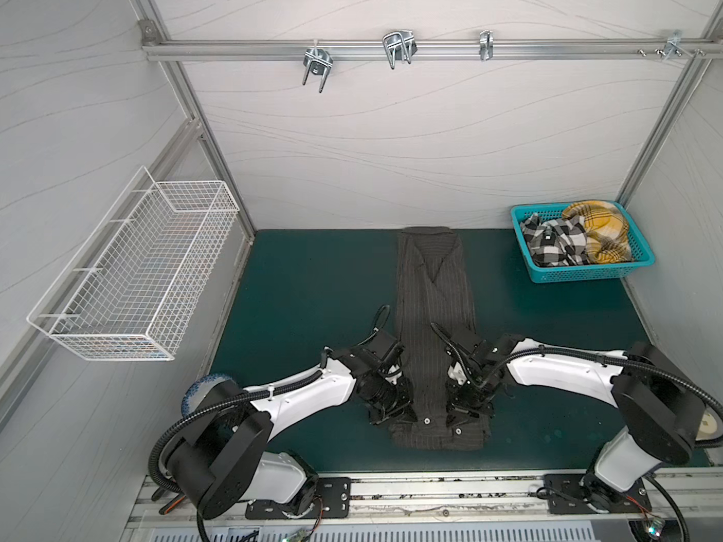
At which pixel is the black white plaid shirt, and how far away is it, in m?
(552, 243), 1.082 m
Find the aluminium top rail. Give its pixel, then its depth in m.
(632, 48), 0.820 m
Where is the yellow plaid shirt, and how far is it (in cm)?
(608, 238), 108.2 cm
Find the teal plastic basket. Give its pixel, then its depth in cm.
(642, 256), 106.7 cm
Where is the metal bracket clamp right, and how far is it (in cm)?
(674, 44), 78.6 cm
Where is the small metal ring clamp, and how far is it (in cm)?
(487, 50), 80.3 cm
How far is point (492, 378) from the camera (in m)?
0.634
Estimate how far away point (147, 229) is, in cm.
75.6
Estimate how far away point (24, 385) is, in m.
0.512
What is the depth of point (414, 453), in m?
0.812
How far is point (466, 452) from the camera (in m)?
0.809
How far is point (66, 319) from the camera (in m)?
0.572
